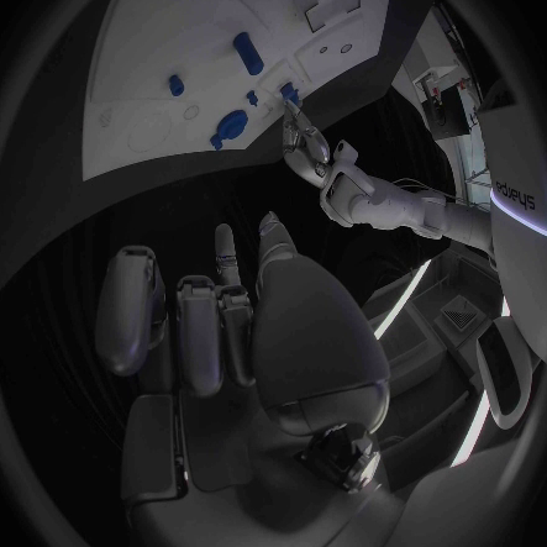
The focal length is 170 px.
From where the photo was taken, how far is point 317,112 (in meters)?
0.42

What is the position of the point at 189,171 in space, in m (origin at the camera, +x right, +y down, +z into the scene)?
(-0.202, -0.200, 0.339)

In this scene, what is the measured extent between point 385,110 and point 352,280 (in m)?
1.12

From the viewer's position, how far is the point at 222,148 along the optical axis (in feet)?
1.13

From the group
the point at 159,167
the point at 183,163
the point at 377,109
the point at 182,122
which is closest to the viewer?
the point at 182,122

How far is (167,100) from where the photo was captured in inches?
4.94

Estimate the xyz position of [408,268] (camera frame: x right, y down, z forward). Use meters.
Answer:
(1.134, -0.028, 1.133)

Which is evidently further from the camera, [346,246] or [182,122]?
[346,246]

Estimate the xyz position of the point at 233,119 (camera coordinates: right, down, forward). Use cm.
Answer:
(-6.7, -21.7, 23.6)

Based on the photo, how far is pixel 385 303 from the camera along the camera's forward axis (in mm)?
1956

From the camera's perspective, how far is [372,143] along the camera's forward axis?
944 millimetres

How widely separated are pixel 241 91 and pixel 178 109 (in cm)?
10.1

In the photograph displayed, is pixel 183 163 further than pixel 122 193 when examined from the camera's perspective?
Yes

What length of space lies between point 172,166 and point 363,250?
122.2 centimetres

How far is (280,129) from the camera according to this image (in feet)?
1.40

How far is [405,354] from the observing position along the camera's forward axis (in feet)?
5.33

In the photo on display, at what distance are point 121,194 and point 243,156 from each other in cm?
37.7

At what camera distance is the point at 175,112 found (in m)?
0.15

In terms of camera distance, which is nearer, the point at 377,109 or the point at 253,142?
the point at 253,142

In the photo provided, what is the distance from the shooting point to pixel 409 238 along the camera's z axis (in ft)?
3.58

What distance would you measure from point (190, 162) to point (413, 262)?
160.1 centimetres

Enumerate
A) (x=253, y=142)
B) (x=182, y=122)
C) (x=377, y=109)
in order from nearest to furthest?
1. (x=182, y=122)
2. (x=253, y=142)
3. (x=377, y=109)

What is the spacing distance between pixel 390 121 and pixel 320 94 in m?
1.11
